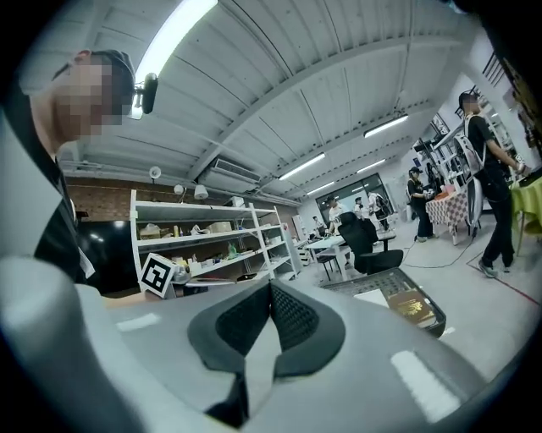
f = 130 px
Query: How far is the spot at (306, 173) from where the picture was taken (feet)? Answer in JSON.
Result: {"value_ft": 13.7}
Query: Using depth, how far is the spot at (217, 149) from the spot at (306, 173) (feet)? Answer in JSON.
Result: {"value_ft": 10.5}
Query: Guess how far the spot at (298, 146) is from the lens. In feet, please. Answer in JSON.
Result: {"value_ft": 8.7}
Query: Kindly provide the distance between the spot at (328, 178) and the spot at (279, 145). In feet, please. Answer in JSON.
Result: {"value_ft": 9.6}
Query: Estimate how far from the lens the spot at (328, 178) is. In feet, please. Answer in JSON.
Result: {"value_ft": 15.0}
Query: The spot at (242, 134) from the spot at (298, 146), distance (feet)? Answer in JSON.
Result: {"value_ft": 4.4}
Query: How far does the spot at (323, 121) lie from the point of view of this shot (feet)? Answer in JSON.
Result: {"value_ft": 6.6}
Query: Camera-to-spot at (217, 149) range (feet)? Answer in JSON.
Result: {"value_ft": 5.9}
